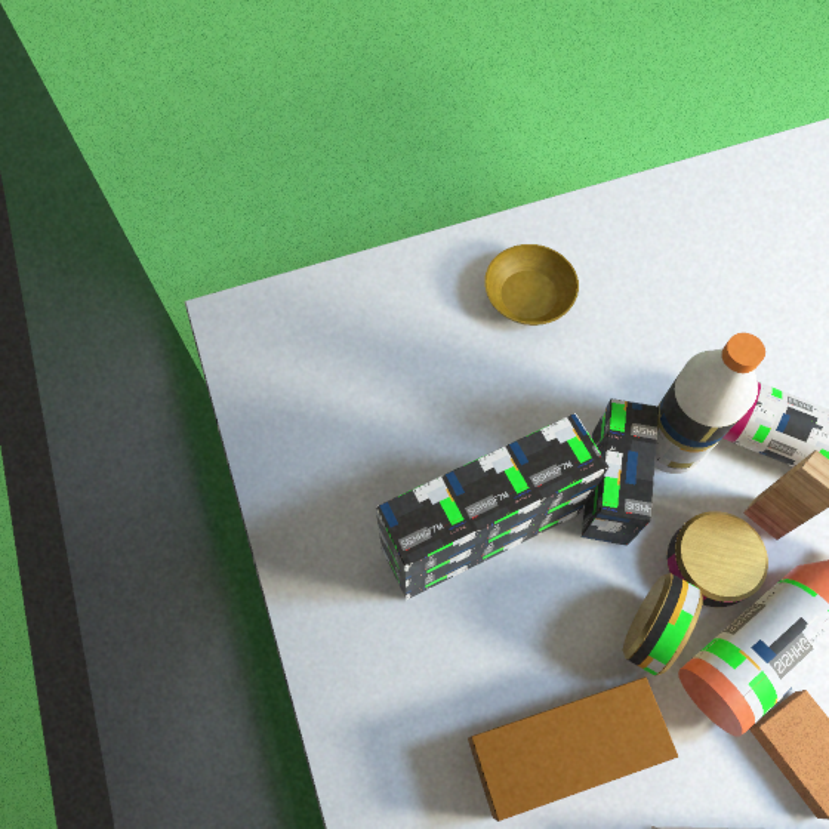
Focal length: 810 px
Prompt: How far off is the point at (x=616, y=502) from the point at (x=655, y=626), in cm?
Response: 10.8

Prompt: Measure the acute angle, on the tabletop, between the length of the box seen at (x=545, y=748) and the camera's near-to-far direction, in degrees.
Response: 72

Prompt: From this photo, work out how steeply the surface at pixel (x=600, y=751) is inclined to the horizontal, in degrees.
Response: 0

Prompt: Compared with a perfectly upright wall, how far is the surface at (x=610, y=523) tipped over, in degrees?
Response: 0

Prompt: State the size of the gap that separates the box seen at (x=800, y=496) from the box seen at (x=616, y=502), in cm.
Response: 10.9

